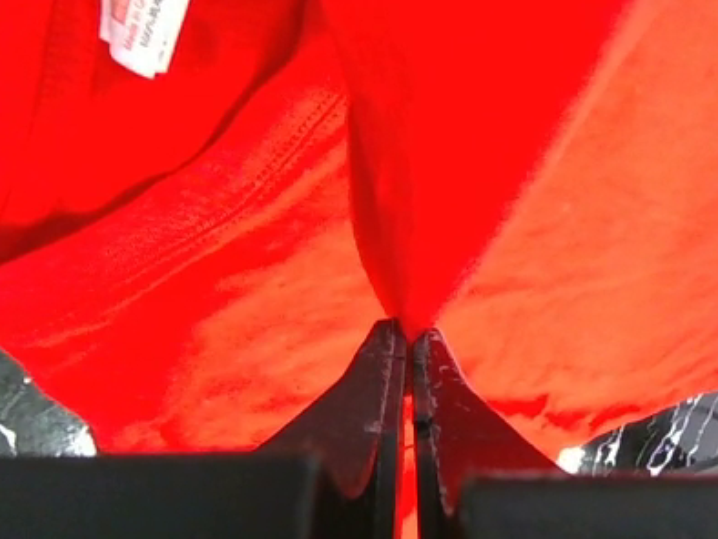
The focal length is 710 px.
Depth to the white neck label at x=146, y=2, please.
16.8 cm.

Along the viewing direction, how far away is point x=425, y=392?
10.2 cm.

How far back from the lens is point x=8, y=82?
17.7 cm.

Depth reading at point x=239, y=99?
20.5 cm.

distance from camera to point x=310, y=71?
21.1 cm.

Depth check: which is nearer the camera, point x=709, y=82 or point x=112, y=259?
Point x=112, y=259.

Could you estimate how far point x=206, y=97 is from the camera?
20.1 cm.

